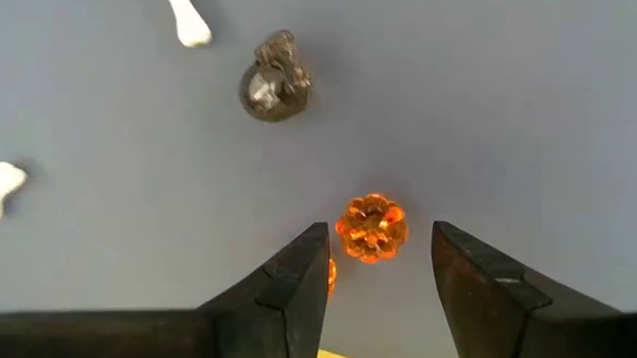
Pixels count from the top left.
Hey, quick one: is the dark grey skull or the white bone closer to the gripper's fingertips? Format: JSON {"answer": "dark grey skull"}
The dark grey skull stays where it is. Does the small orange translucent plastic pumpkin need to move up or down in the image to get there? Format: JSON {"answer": "up"}
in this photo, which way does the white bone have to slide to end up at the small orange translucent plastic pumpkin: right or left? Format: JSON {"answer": "right"}
